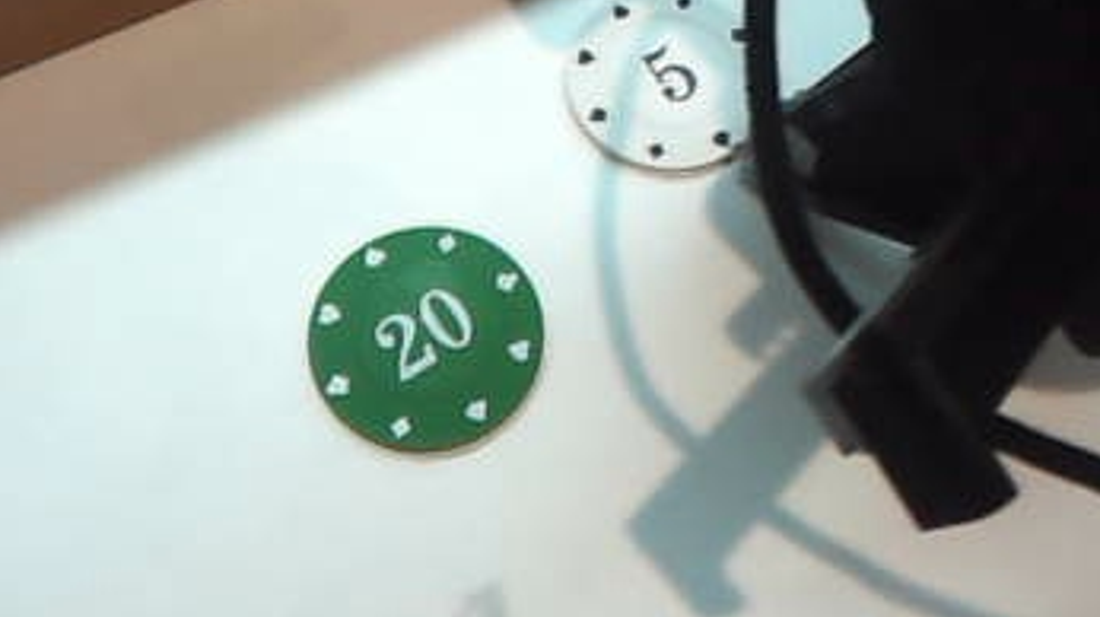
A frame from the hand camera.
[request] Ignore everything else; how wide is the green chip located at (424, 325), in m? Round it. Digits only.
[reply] 0.04
